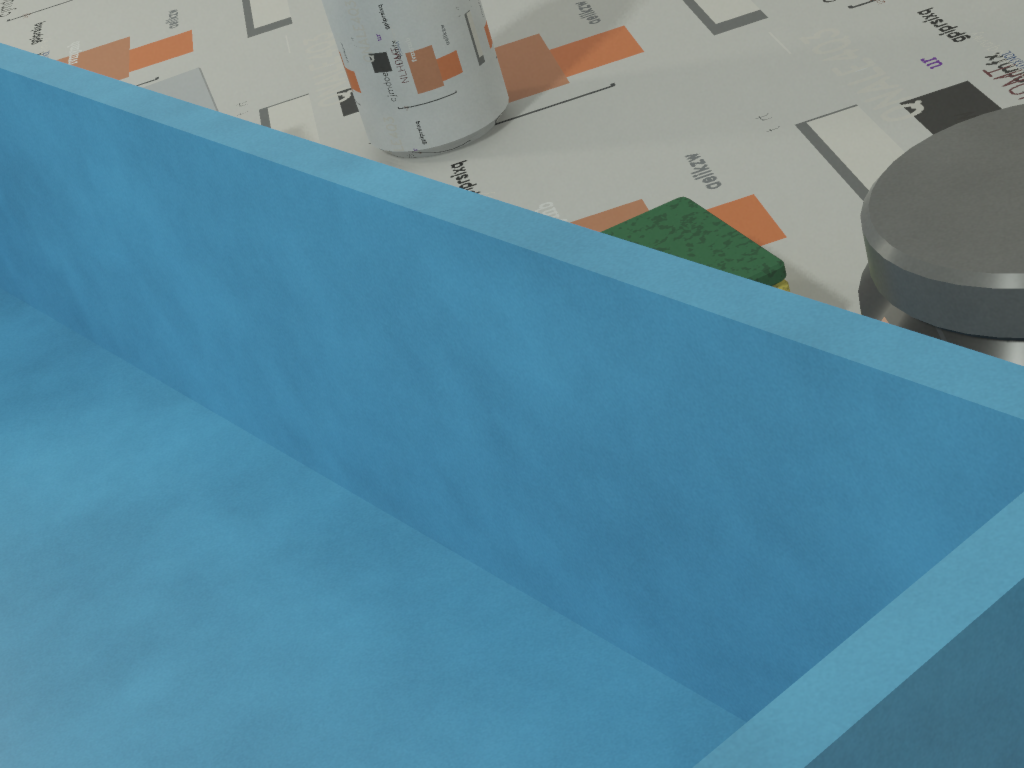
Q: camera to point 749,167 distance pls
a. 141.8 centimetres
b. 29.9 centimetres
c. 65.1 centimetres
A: c
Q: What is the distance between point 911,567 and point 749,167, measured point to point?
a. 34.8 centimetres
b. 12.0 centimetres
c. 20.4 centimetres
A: a
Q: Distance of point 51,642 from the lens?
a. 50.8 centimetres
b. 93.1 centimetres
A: a
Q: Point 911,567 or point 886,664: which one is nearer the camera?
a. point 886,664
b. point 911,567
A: a
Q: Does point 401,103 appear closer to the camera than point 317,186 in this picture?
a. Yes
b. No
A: b
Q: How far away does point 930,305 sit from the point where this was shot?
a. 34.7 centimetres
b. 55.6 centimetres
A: a
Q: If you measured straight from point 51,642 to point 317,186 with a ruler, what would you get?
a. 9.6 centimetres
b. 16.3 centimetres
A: b
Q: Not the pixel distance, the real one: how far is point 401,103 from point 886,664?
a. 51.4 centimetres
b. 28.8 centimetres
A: a
